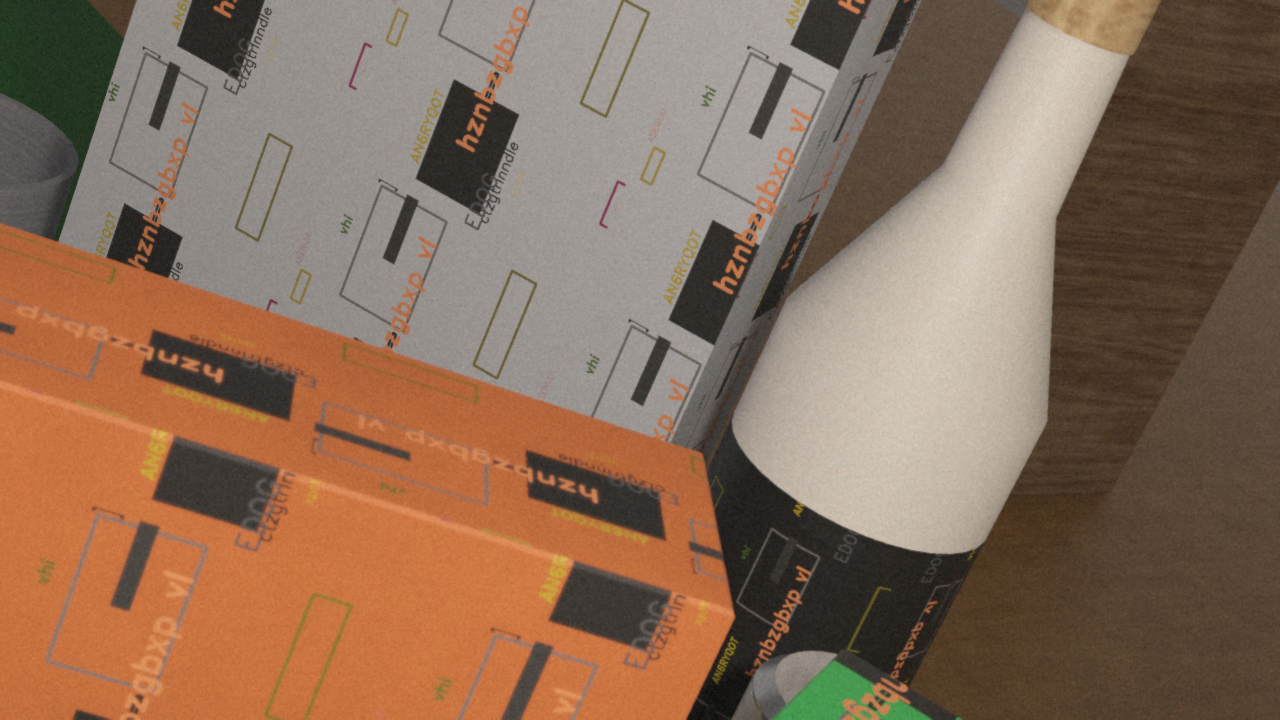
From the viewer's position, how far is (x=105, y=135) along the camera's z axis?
2.317 feet

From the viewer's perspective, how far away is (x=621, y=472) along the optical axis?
438mm

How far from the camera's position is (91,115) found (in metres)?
1.05

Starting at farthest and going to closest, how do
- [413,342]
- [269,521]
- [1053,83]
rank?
[413,342] → [1053,83] → [269,521]

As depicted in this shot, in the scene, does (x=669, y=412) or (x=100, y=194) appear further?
(x=100, y=194)

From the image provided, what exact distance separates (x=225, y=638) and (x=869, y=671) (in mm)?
162

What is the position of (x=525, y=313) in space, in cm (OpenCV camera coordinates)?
(-3.2, -1.3, 66.7)

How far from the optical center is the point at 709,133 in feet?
2.08

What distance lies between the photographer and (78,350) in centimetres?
39.9

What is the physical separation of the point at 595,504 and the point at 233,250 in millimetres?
303

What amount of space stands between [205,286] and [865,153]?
3758 millimetres

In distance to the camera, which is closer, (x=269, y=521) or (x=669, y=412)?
(x=269, y=521)

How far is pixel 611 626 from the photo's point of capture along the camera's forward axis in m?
0.41

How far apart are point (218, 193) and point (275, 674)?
31.3 cm

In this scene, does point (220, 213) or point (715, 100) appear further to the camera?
point (220, 213)

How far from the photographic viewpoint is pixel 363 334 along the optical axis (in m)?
0.69

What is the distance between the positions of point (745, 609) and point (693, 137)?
0.13m

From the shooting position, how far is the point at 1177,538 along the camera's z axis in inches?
130.93

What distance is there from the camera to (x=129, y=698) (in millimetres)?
406

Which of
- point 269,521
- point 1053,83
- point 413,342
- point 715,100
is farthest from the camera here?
point 413,342

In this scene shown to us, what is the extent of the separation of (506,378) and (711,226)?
78mm

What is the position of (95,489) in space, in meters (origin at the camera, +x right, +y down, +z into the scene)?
(-0.089, 0.021, 0.389)

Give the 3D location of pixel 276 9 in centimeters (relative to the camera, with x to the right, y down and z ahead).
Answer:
(-10.3, -9.9, 67.4)
